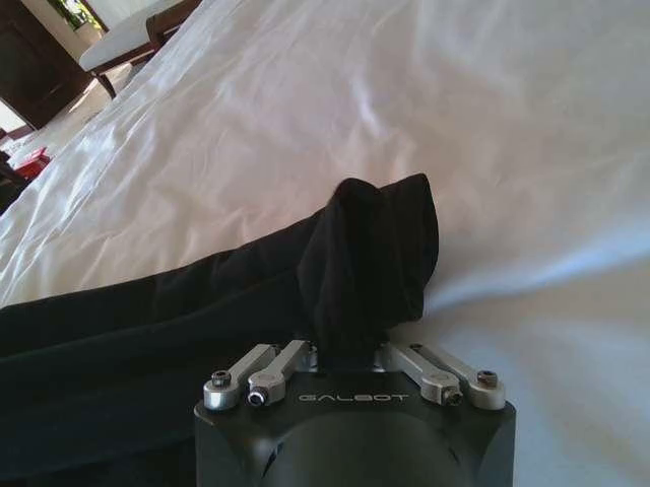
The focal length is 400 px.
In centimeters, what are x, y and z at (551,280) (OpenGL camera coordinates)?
(11.6, -1.7, -19.7)

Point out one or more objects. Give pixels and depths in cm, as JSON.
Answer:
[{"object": "black fabric", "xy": [366, 245], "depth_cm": 19.6}]

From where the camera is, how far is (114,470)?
0.751ft

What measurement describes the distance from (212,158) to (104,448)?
29.6 cm

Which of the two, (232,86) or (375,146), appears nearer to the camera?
(375,146)

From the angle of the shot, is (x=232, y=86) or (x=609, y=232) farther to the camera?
(x=232, y=86)

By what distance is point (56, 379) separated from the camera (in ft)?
0.791

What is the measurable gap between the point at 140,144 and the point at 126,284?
0.279 metres

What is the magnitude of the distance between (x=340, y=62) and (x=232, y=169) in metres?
0.172

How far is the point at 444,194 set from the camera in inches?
10.44

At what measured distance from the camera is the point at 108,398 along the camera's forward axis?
0.761 ft

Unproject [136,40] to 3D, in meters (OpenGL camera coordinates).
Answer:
(-1.425, 1.609, -3.061)

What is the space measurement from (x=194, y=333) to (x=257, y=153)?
220 millimetres

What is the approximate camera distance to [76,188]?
54.4cm

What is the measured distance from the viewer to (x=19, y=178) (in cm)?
285.8

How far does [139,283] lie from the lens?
1.016 feet

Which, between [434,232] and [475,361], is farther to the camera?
[434,232]

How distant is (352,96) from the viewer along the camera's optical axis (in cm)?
38.8
